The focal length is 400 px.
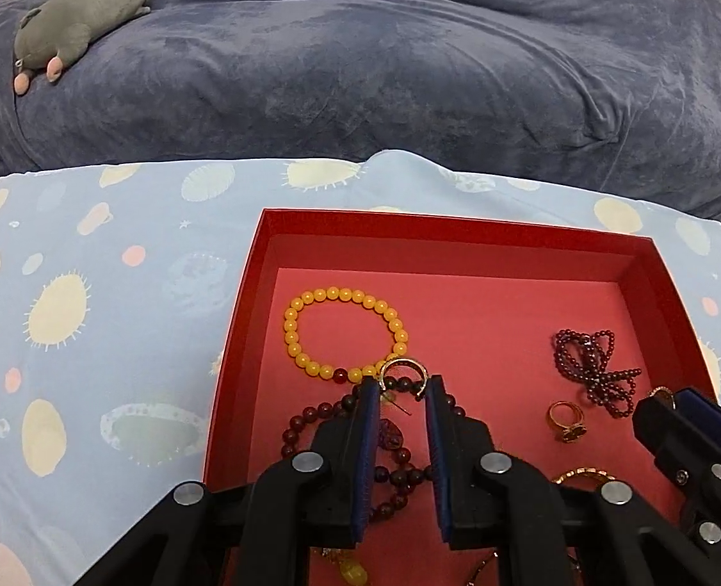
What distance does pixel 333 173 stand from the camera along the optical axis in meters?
0.292

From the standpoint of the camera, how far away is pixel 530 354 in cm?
20.9

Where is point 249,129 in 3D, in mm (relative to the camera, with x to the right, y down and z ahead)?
(-209, -296, 660)

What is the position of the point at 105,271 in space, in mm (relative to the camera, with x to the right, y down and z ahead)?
(-182, -14, 238)

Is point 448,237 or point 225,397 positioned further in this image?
point 448,237

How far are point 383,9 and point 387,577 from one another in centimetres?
88.2

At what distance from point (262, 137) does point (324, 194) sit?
18.61 inches

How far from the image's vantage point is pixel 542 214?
0.274 meters

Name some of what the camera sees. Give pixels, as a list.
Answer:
- dark red bead bracelets [401,477]
- small gold hoop earring [402,366]
- yellow bead bracelet [344,333]

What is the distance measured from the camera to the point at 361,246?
0.222 meters

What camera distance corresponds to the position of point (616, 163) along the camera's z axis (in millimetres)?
649

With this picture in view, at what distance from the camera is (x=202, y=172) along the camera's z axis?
0.983ft

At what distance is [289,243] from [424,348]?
0.096m

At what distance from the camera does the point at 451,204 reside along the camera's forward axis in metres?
0.273

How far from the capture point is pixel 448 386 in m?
0.198

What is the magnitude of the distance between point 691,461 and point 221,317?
233mm

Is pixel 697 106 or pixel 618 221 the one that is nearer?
pixel 618 221

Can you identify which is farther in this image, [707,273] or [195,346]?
[707,273]
